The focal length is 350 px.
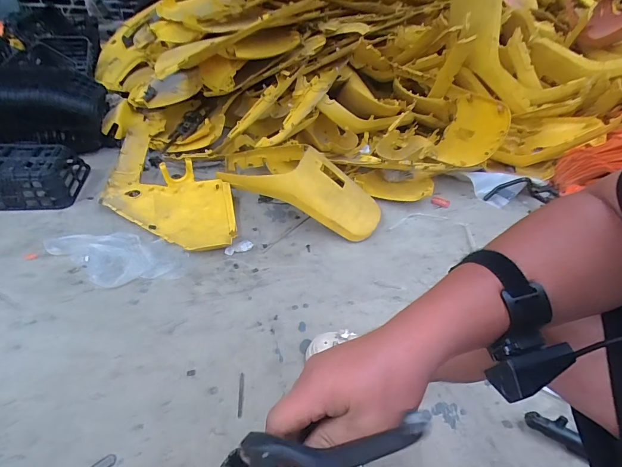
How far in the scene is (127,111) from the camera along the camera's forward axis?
4.871 feet

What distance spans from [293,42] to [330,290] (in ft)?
3.43

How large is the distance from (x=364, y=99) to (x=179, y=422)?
1401 mm

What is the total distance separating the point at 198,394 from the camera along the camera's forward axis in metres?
0.74

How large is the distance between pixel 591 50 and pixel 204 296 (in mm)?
2254

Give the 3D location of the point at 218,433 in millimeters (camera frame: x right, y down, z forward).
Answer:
(-180, 392, 679)

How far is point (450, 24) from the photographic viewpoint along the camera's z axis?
5.134 ft

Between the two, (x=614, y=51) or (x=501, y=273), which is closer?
(x=501, y=273)

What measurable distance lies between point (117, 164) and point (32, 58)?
0.93 meters

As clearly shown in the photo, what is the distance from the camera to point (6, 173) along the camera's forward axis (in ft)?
3.61

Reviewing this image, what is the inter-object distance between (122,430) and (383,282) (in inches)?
28.43

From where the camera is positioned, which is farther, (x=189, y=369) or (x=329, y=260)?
(x=329, y=260)

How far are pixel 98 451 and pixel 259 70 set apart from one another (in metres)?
1.42

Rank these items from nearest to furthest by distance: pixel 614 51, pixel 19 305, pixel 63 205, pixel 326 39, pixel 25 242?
pixel 19 305, pixel 25 242, pixel 63 205, pixel 326 39, pixel 614 51

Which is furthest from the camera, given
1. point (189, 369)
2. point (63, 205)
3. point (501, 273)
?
point (63, 205)

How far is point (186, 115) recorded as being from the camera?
1583 mm

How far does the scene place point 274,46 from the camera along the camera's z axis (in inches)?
58.37

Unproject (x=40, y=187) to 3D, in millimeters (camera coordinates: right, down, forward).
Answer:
(-873, -149, 1118)

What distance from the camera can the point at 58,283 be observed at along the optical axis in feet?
3.05

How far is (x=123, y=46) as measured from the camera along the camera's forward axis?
1.87 metres

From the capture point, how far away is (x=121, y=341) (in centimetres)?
82.8

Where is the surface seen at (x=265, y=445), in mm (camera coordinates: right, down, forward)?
(-29, 135, 220)

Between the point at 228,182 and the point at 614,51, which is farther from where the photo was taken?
the point at 614,51
